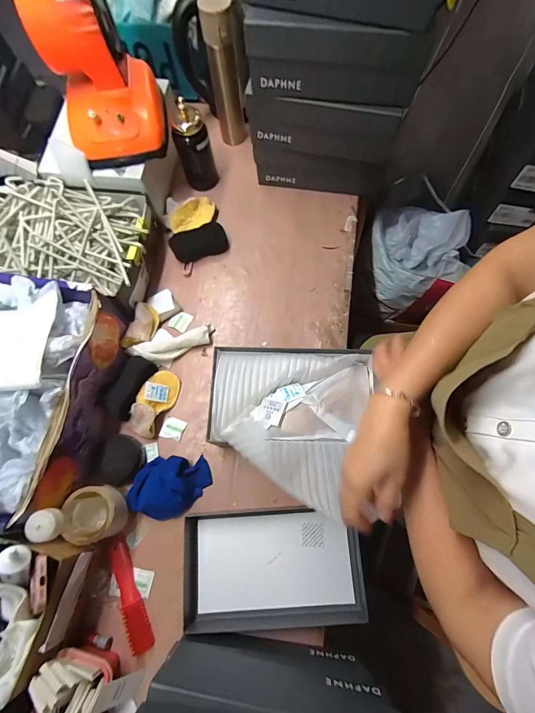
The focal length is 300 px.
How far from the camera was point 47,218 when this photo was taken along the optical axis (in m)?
0.669

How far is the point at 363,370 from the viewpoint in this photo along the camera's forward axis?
57.6 centimetres

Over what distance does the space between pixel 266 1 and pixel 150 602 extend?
1003mm

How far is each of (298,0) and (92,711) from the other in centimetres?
112.6

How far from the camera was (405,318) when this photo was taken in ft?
3.289

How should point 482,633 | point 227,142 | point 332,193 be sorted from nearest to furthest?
1. point 482,633
2. point 332,193
3. point 227,142

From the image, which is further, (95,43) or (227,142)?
(227,142)

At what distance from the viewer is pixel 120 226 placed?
0.683 metres

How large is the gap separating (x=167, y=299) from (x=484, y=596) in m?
0.715

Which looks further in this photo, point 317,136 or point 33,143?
point 33,143

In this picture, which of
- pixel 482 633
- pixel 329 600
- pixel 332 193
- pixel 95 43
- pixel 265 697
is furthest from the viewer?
pixel 332 193

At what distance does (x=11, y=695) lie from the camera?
36.2 centimetres

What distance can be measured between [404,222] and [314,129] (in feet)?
1.148

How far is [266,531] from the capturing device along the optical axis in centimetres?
51.7

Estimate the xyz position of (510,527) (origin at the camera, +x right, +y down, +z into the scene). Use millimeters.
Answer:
(178, 126, 194)

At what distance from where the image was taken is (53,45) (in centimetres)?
61.8

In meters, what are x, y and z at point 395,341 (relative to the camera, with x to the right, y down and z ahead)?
(0.196, -0.017, 0.450)

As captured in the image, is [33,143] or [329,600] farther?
[33,143]

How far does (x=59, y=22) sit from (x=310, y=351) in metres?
0.676

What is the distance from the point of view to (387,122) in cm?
62.4

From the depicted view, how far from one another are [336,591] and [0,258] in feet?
3.050

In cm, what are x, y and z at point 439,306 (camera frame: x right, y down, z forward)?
(19.1, -5.1, 33.2)

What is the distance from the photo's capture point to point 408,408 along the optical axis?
0.295 meters
